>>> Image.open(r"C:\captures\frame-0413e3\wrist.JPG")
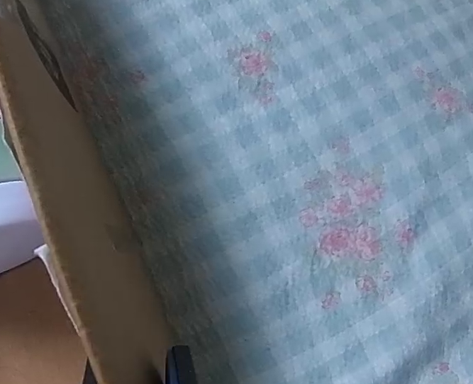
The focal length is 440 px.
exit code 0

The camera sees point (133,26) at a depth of 23.9 cm.
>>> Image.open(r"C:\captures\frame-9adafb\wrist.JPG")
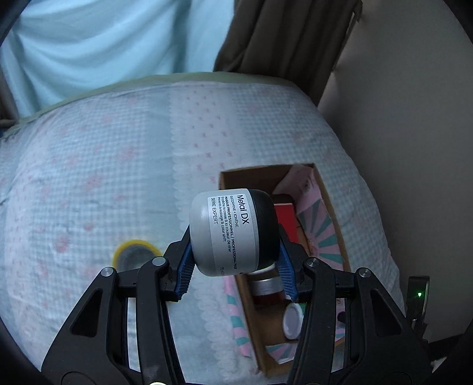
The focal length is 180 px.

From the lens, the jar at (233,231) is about 8.7 cm away.
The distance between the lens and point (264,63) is 60.7 cm.
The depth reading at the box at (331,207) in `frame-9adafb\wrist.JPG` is 26.5 cm.
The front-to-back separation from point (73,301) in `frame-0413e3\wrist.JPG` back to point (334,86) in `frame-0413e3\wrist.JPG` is 14.9 cm.
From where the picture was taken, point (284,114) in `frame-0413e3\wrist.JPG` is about 22.9 cm away.
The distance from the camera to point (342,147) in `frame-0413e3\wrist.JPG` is 22.7 cm.
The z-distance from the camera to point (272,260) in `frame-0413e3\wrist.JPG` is 21.2 cm.
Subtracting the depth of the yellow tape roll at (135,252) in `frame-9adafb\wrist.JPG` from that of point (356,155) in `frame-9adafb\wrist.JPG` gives 35.5 cm.
